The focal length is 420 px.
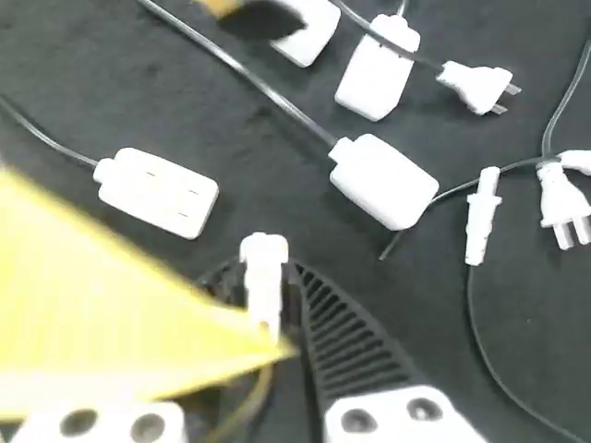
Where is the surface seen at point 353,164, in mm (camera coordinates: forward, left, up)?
(214, -32, 26)

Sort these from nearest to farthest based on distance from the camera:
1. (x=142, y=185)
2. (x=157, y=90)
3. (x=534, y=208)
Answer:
1. (x=142, y=185)
2. (x=157, y=90)
3. (x=534, y=208)

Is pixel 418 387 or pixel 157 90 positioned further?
pixel 157 90

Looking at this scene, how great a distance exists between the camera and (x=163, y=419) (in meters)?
0.073

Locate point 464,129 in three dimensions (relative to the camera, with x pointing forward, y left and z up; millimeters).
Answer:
(249, -103, 51)

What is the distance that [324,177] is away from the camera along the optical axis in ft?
0.767

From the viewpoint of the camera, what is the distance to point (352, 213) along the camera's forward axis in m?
0.234

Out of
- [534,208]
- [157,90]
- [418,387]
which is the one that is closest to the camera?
[418,387]

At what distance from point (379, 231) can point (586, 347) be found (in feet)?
0.467

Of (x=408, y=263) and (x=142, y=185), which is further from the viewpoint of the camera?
(x=408, y=263)

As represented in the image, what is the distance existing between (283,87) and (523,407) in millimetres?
224

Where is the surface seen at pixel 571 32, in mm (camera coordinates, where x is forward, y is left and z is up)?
(268, -180, 117)

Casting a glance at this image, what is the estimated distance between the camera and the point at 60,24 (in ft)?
0.731

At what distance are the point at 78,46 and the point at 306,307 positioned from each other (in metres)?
0.199

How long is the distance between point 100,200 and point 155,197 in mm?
34

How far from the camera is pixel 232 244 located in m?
0.222

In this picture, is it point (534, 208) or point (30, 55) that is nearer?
point (30, 55)

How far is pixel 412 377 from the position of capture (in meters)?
0.084

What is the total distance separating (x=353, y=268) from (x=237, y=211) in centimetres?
7.0

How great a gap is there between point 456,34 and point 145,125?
0.191m

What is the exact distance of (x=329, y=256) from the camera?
0.229 metres

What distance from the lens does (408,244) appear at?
237mm

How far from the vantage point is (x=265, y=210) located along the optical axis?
22.7 centimetres
